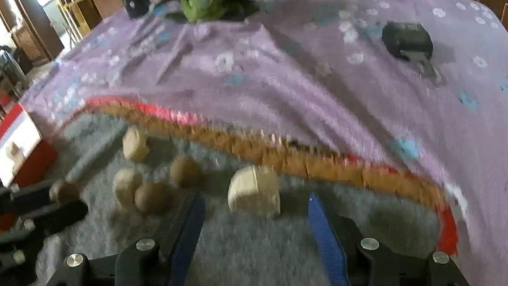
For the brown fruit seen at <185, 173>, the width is 2.2 cm.
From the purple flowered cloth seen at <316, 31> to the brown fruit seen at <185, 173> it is 22.3 cm.
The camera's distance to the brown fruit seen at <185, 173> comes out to 15.3 cm.
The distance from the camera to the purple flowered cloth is 27.4 cm.
